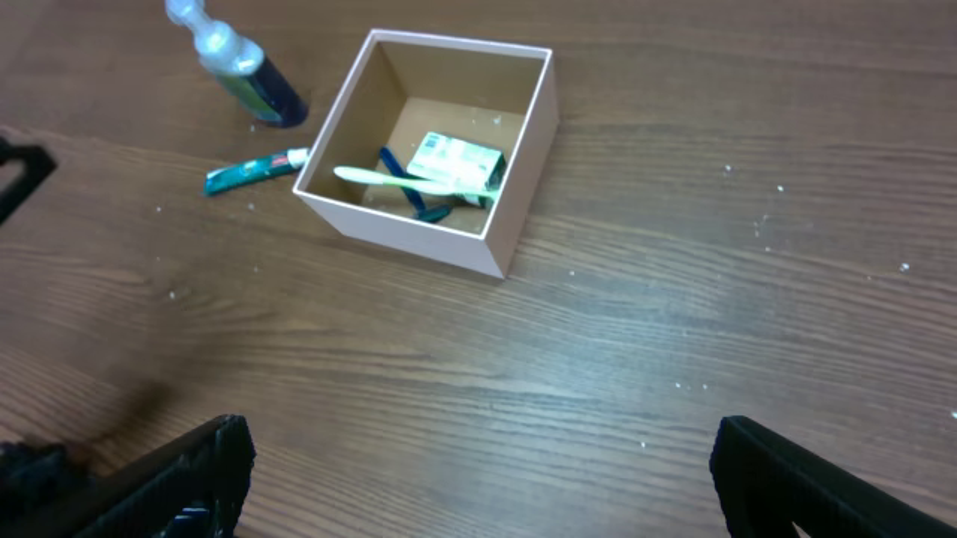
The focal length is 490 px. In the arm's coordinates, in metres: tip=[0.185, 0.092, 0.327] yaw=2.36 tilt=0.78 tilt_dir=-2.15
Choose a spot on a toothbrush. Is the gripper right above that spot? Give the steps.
Toothbrush: pixel (353, 174)
Where the gripper would land: (555, 438)
Error right in the image ≈ -0.180 m
Error up in the image ≈ 0.241 m
Image right, in the arm's axes = (cos(yaw), sin(yaw)) = (cos(2.36), sin(2.36)) = (-0.710, 0.704)
Image up, in the arm's axes = (-sin(yaw), cos(yaw)) = (-0.704, -0.710)
Move = error right × image right + error up × image up = -0.180 × (-0.710, 0.704) + 0.241 × (-0.704, -0.710) = (-0.042, -0.298) m
Goal = tip + move = (0.185, 0.092) + (-0.042, -0.298) = (0.143, -0.206) m
Length of the move = √((-0.042)² + (-0.298)²) = 0.301 m
Lined up (within 0.02 m)? 0.301 ≥ 0.02, so no
